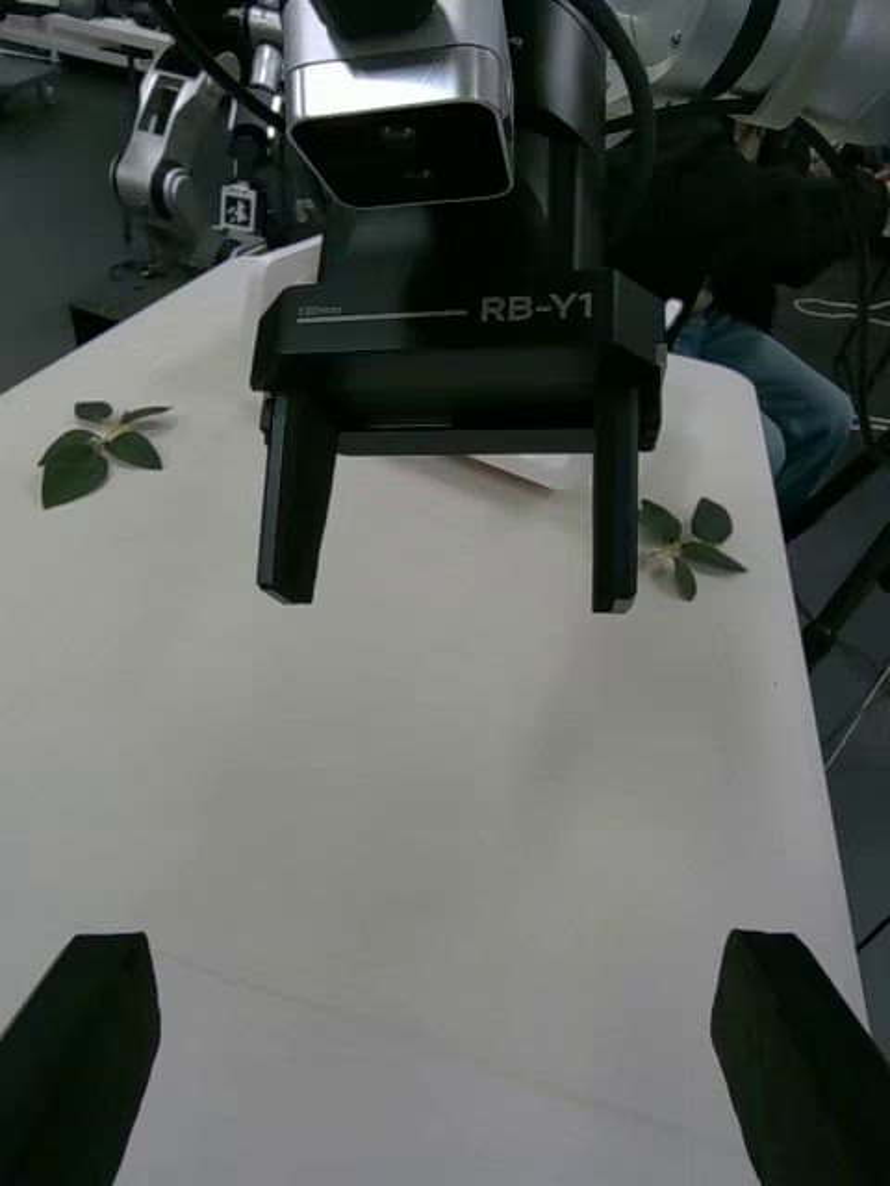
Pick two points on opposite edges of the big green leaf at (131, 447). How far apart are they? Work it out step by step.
True size: about 4.7 cm
Edges: (109, 440), (160, 457)
Apparent size = sqrt((160 - 109)^2 + (457 - 440)^2) = 54 px
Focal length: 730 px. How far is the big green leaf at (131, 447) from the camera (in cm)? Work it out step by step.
Depth = focal length * true size / apparent size = 730 * 4.7 / 54 = 63.5 cm
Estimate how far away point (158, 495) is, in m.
0.59
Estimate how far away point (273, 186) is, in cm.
190.2
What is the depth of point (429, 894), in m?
0.37
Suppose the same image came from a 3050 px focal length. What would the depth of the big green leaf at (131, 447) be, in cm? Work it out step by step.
Depth = focal length * true size / apparent size = 3050 * 4.7 / 54 = 265.5 cm
